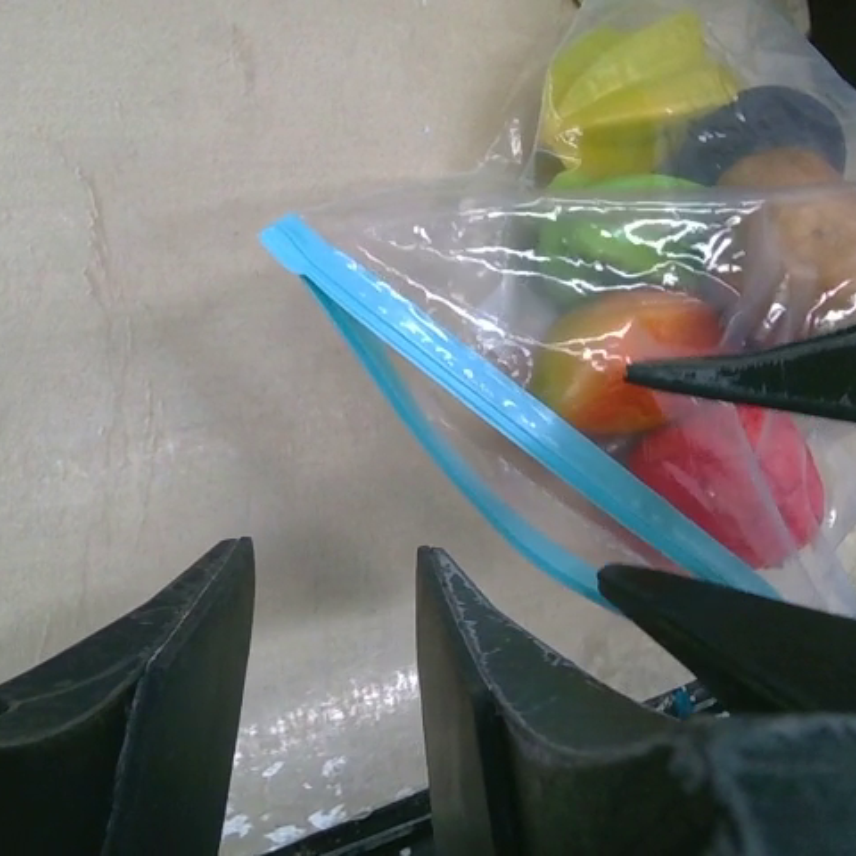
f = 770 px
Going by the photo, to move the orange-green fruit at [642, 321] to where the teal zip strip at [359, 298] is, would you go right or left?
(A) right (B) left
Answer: (B)
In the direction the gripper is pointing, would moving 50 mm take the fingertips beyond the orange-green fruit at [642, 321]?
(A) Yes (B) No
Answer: (B)
